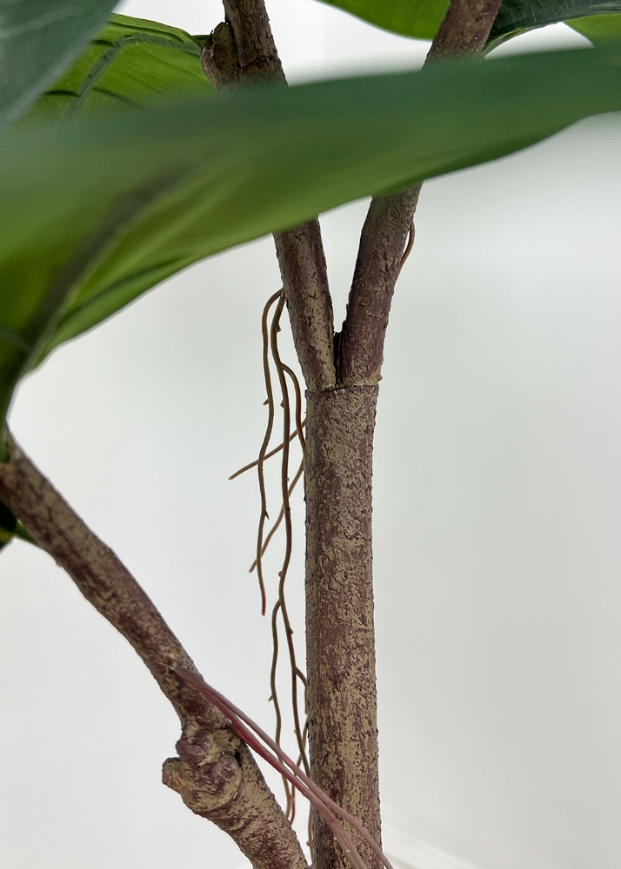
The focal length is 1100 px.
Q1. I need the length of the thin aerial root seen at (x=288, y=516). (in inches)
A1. 6.8 inches

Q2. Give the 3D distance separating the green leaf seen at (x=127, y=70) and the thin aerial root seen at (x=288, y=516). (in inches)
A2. 6.8 inches

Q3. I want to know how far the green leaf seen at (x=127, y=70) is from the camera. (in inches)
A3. 15.8 inches

